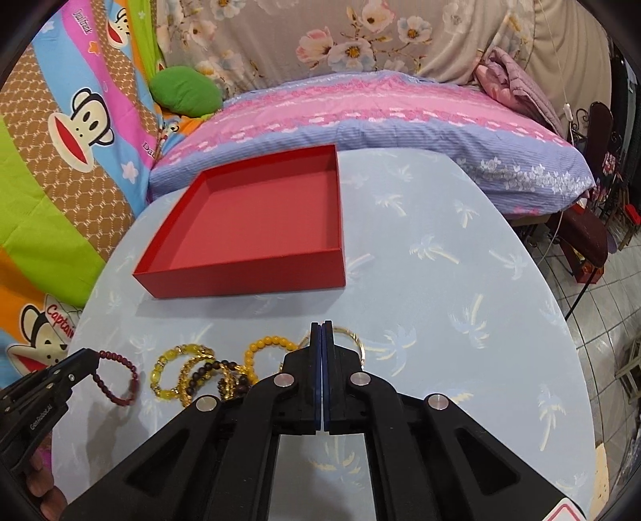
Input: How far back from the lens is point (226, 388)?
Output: 0.172m.
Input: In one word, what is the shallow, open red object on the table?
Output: Box
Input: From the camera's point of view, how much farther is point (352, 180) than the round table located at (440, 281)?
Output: 0.137m.
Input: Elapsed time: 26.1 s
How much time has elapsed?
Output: 26.1 seconds have elapsed.
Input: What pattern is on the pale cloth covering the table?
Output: White palm-tree-like shapes
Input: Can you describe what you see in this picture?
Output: Your black gripper is over a round table with a pale blue cloth, where an open red box and several beaded bracelets and bangles lie, with a bed and colourful monkey-print fabric behind.
